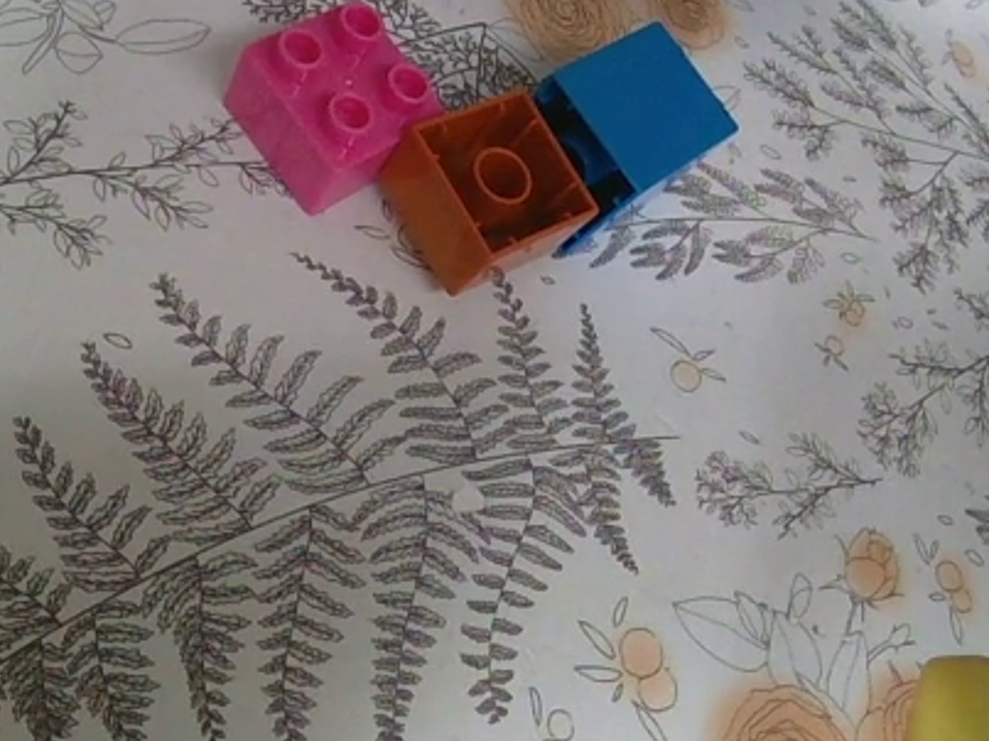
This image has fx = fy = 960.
Turn the picture a quarter turn clockwise: would the orange brick at (487, 190) be below or above the pink brick at (334, 101)?
A. above
B. below

B.

If I tell someone standing where the camera is to look left of the pink brick at (334, 101) to find the blue brick at (639, 121), is that correct advice?
A. no
B. yes

A.

In a horizontally flipped copy of this photo, is the blue brick at (639, 121) to the right or left of the orange brick at (487, 190)?
A. right
B. left

B.

